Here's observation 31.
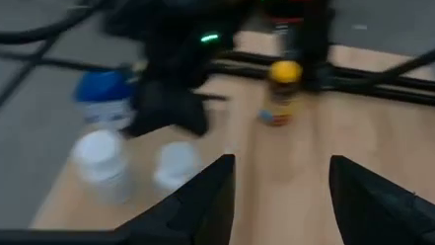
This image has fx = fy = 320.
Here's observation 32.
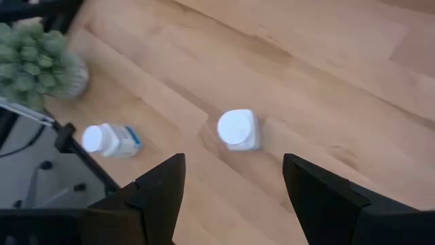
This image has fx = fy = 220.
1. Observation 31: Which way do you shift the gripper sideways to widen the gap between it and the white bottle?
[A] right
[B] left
[A]
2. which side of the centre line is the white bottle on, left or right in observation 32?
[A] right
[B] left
[B]
